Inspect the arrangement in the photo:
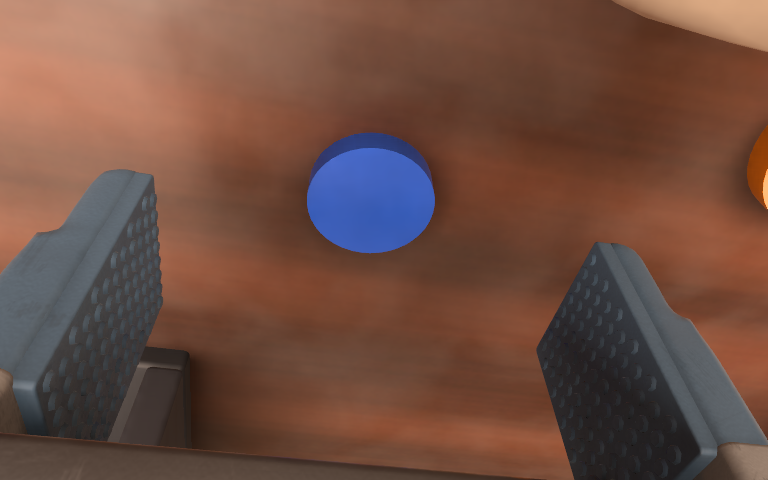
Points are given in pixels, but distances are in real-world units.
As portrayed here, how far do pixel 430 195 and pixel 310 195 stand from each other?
32mm

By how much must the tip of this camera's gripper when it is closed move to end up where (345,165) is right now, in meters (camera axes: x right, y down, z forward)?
(-0.007, -0.027, 0.011)

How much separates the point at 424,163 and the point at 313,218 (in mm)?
33

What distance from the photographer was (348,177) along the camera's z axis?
14.5cm

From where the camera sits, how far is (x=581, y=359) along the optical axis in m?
0.125

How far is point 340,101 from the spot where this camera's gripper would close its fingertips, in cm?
4.4

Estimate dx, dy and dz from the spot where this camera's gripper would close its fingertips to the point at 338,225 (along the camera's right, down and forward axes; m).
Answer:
(-0.009, -0.012, 0.023)

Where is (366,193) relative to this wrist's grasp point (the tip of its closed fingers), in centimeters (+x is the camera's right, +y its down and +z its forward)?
(-0.2, -2.0, 1.7)

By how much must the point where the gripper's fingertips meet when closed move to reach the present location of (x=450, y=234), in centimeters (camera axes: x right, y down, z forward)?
(2.3, -0.9, 3.6)

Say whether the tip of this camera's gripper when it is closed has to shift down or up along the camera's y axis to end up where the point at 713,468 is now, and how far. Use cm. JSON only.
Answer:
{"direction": "down", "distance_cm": 2.7}

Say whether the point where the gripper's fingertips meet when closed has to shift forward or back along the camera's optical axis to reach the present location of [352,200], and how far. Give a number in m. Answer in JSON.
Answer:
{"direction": "forward", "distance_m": 0.018}

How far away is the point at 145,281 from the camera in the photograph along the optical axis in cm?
11.7

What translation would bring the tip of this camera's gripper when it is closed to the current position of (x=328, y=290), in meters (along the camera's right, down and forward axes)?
(-0.015, 0.009, 0.049)

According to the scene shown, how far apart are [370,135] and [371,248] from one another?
33 millimetres

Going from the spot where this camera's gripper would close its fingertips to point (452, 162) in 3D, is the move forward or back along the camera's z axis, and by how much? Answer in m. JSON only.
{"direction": "forward", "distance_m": 0.021}

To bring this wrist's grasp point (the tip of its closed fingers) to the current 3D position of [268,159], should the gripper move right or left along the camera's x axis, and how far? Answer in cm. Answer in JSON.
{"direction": "left", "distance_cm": 2.8}

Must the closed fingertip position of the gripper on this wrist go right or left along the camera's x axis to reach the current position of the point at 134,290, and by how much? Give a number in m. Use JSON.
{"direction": "left", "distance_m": 0.046}

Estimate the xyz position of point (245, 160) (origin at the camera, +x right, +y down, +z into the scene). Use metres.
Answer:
(-0.037, -0.021, 0.150)

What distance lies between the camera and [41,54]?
0.431 ft

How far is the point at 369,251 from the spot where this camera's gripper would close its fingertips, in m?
0.030
